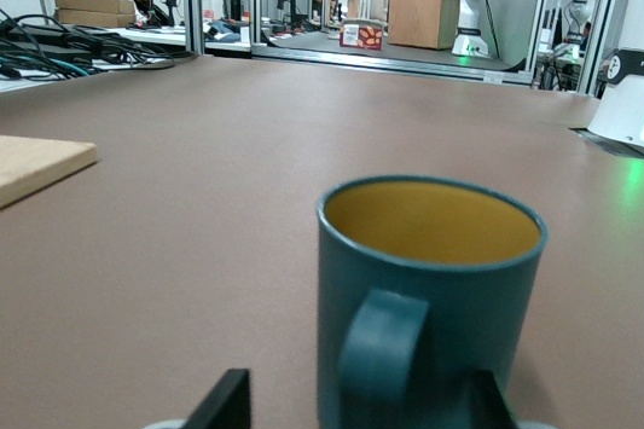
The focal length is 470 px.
Is the cup @ x=429, y=312 inside 10 centimeters of the manipulator's finger tips? Answer yes or no. yes
